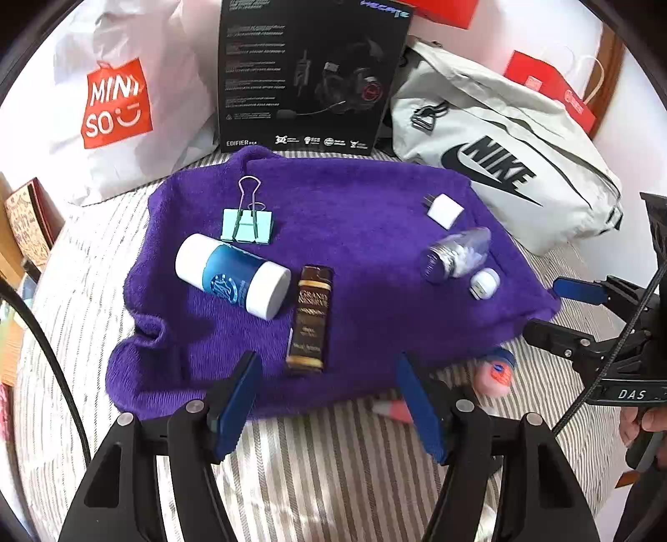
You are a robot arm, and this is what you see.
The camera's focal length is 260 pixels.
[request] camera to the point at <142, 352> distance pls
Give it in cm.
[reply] approximately 11.1 cm
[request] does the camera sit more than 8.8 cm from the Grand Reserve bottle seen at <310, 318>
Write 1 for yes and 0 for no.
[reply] 1
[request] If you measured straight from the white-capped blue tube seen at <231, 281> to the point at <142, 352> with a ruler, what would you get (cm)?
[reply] approximately 6.9 cm
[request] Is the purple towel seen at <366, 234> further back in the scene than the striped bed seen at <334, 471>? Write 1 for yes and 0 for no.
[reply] 1
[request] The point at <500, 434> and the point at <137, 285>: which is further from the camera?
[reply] the point at <137, 285>
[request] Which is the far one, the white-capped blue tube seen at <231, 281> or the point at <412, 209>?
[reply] the point at <412, 209>
